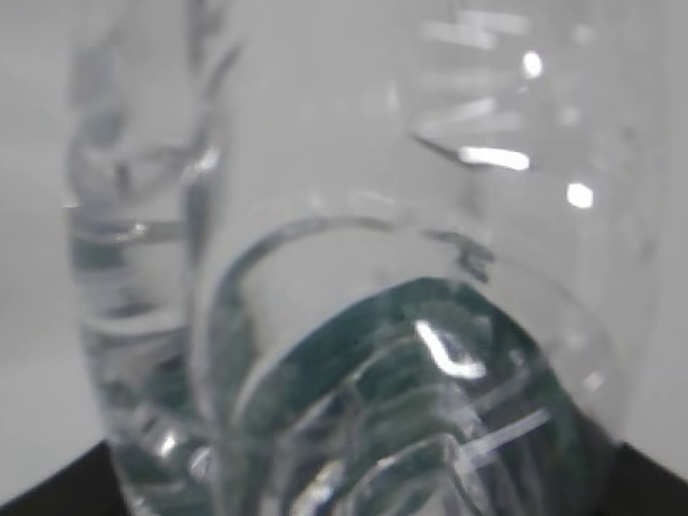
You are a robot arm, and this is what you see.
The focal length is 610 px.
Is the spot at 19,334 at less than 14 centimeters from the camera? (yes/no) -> No
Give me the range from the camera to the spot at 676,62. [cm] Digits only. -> 40.7
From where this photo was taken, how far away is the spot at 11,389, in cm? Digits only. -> 30.0
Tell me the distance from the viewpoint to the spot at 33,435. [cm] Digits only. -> 31.5
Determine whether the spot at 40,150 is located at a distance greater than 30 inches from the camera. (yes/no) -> No
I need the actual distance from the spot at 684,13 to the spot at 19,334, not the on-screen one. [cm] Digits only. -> 44.6
